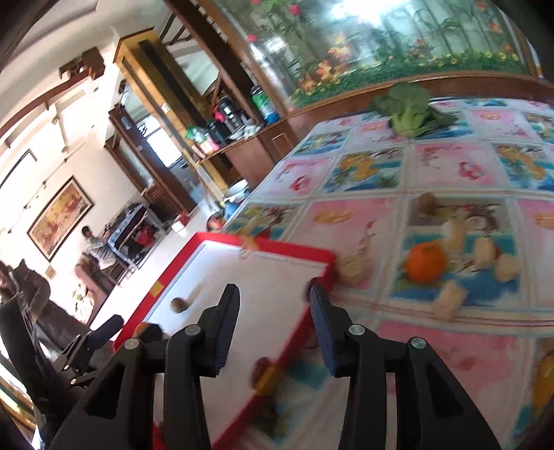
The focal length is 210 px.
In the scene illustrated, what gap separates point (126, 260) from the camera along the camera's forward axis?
114.15 inches

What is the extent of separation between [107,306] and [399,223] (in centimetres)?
415.0

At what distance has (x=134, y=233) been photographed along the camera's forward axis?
11.265 ft

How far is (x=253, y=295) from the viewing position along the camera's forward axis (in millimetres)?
222

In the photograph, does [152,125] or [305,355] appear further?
[152,125]

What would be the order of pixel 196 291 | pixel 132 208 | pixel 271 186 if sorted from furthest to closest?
pixel 132 208
pixel 271 186
pixel 196 291

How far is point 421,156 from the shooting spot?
24.5cm

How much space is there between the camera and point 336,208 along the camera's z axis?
0.877 feet

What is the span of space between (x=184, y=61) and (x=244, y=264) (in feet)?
16.332

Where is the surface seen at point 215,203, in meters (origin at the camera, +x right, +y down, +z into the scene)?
(-0.664, -0.349, 2.318)

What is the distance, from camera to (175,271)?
1.052 ft

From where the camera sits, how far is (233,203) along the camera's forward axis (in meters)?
1.723

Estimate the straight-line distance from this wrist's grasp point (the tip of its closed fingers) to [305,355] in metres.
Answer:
0.068

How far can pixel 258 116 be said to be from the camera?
1.362 metres

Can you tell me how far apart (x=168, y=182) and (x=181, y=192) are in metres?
0.307

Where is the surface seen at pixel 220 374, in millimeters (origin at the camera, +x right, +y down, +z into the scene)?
(-50, 131, 164)

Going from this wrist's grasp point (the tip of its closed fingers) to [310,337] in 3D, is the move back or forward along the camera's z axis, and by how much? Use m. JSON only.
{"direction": "forward", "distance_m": 0.032}

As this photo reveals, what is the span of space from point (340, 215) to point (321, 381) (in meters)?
0.188

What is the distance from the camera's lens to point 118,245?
2751mm

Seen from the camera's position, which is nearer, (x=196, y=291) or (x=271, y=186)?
(x=196, y=291)

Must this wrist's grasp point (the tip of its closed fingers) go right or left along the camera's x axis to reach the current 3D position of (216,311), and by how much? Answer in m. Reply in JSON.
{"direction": "left", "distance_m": 0.027}

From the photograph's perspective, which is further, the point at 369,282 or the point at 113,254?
the point at 113,254

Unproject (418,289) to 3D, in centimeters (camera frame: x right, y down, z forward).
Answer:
(11.4, 4.4, 13.7)

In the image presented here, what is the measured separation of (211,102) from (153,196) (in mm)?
2656

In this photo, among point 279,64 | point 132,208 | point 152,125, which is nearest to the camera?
point 279,64

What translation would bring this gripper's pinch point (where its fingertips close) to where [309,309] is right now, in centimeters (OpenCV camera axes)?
(2.5, 2.0, 2.4)

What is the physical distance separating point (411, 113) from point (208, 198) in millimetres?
2241
